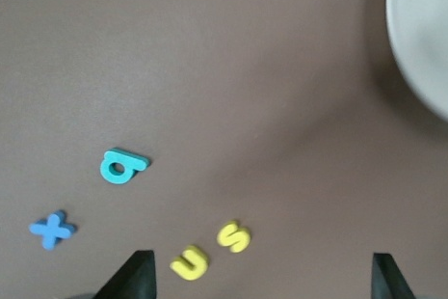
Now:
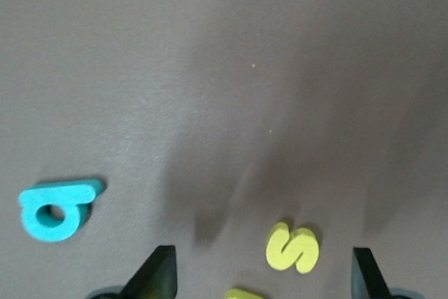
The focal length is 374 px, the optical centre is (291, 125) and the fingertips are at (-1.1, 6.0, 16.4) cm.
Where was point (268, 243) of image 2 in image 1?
[221, 230]
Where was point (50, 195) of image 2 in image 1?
[121, 158]
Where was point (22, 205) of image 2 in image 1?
[104, 158]
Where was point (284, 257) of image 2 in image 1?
[227, 240]
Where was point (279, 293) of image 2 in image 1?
[217, 257]
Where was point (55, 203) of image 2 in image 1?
[122, 163]
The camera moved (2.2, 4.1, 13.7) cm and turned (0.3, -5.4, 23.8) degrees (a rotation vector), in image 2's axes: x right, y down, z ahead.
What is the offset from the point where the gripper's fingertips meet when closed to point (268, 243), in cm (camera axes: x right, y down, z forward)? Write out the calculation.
Match in image 1: (221, 230)
Lens distortion: small
Corrected for the turn = (221, 230) rotated by (-0.3, 5.4, -23.8) degrees = (304, 243)
Parallax in x = 304 - 268 = 36 px
Pixels from centre = 304 - 291 = 13 px
Depth = (focal length * move right - pixels from centre * move ahead) / parallax = (374 * 2.2 - 13 * 13.7) / 36 = (822.8 - 178.1) / 36 = 644.7 / 36 = 17.9 cm
Right of the camera = (x - centre x) * depth / focal length = (268 - 291) * 17.9 / 374 = -1.1 cm
Down from the camera = (y - centre y) * depth / focal length = (243 - 125) * 17.9 / 374 = 5.6 cm
Offset = (right, down, depth) - fingertips = (-1.1, 5.6, 17.9) - (-1.1, 6.0, 16.4) = (0.0, -0.4, 1.5) cm
Would closing now pinch that exact spot? no
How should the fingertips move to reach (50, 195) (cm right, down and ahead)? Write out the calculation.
Match in image 1: (121, 158)
Lens distortion: small
Corrected for the turn = (121, 158) rotated by (-0.3, 5.4, -23.8) degrees = (188, 215)
Parallax in x = 188 - 50 = 138 px
Pixels from centre = 188 - 291 = -103 px
Depth = (focal length * move right - pixels from centre * move ahead) / parallax = (374 * 2.2 - (-103) * 13.7) / 138 = (822.8 - (-1411.1)) / 138 = 2233.9 / 138 = 16.2 cm
Right of the camera ≈ -10.6 cm
Down from the camera ≈ 3.0 cm
Offset = (right, down, depth) - fingertips = (-10.6, 3.0, 16.2) - (-1.1, 6.0, 16.4) = (-9.5, -3.0, -0.2) cm
Would closing now pinch that exact spot? no
